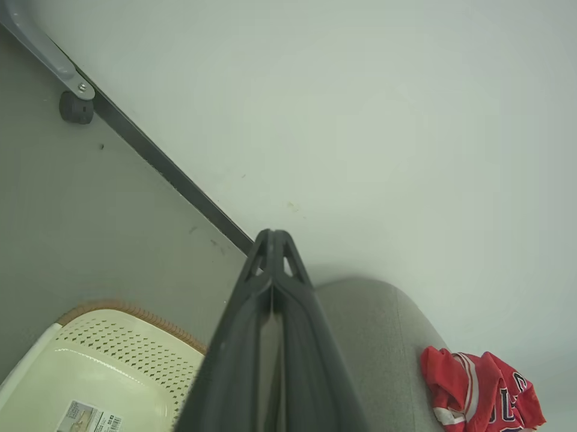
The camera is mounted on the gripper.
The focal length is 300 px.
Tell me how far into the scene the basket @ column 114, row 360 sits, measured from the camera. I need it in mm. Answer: Maybe 374 millimeters.
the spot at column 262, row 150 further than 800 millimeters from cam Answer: No.
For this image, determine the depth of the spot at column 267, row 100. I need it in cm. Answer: 50.1 centimeters.
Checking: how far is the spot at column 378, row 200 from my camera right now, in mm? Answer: The depth is 609 millimeters.
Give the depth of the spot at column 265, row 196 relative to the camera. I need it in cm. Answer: About 64.3 centimeters from the camera.
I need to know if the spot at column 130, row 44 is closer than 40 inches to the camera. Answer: Yes.
